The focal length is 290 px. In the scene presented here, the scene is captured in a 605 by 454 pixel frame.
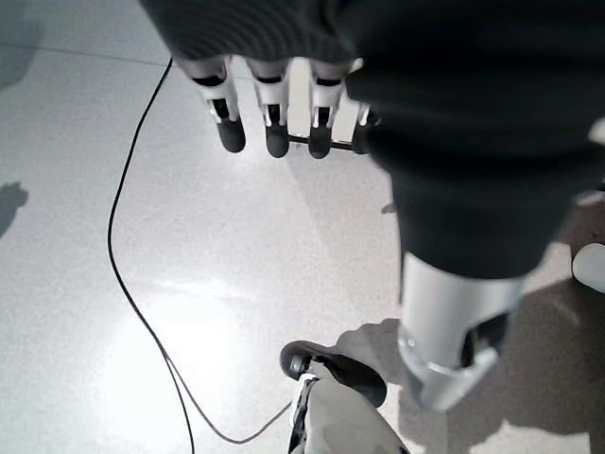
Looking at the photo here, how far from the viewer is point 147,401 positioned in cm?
50.7

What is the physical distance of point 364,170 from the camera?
0.641 meters

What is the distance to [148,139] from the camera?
674 millimetres

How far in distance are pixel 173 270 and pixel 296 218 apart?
271mm

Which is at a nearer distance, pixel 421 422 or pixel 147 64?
pixel 421 422

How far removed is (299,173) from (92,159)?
46.9cm

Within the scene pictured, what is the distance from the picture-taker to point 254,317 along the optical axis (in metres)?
0.548

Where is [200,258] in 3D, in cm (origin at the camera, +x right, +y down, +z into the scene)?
(-19.8, 1.6, 58.5)

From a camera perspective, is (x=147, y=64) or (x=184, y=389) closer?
(x=184, y=389)

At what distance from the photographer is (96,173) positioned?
647mm

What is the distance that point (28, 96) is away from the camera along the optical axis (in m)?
0.718

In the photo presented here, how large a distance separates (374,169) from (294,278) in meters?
0.303

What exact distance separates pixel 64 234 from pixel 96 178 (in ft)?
0.450

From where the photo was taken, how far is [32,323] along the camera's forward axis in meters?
0.556

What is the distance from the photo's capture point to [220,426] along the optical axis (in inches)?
19.46

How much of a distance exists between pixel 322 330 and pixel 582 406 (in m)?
0.458

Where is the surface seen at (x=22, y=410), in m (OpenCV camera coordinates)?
(-0.488, 0.283, 0.511)

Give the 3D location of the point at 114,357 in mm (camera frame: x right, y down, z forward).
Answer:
(-335, 193, 531)

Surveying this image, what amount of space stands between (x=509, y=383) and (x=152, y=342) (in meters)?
0.644

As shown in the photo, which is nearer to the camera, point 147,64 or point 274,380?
point 274,380

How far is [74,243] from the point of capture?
601 mm
